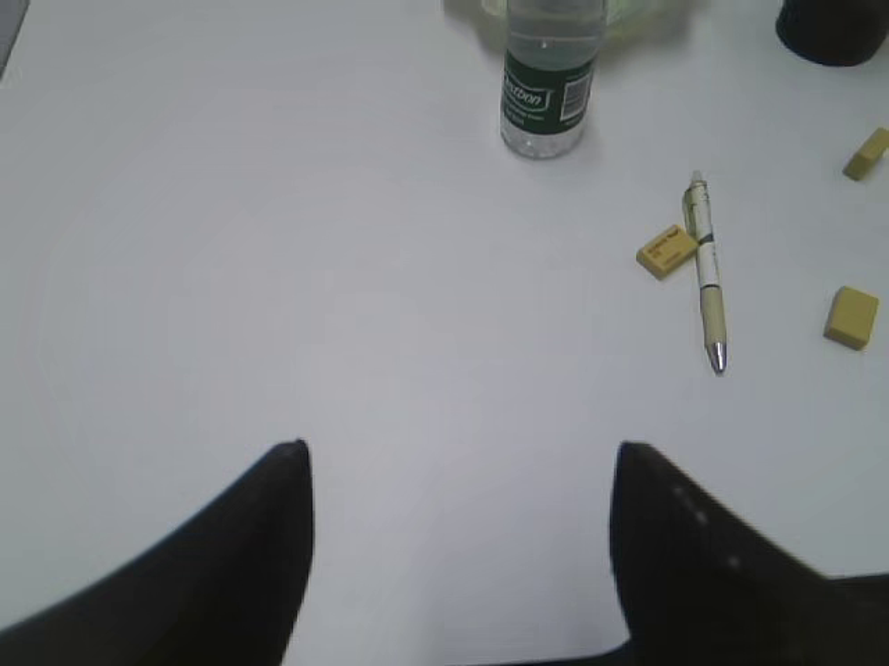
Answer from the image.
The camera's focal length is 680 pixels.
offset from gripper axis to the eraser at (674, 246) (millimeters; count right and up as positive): [+137, -42]
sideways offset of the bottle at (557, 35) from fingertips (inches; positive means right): +2.4
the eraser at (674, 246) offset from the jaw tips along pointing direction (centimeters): 30.7
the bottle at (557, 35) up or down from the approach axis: up
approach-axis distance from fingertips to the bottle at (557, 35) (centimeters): 32.2
